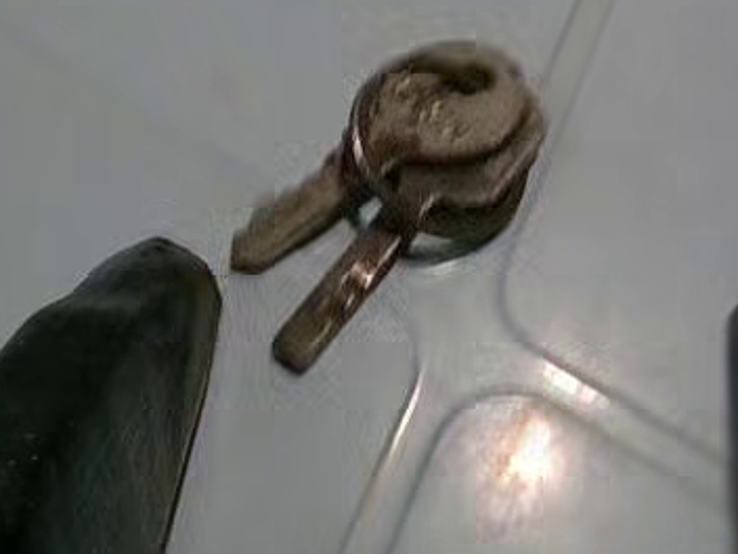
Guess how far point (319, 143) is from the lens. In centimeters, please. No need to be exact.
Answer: Somewhere near 12 cm.
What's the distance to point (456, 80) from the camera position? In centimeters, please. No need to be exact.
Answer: About 12 cm from the camera.
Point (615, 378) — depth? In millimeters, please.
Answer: 102 mm or so.
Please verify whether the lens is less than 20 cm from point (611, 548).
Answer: yes
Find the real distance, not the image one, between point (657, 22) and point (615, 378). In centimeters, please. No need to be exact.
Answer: I'd say 6 cm.
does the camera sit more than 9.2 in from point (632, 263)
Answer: no
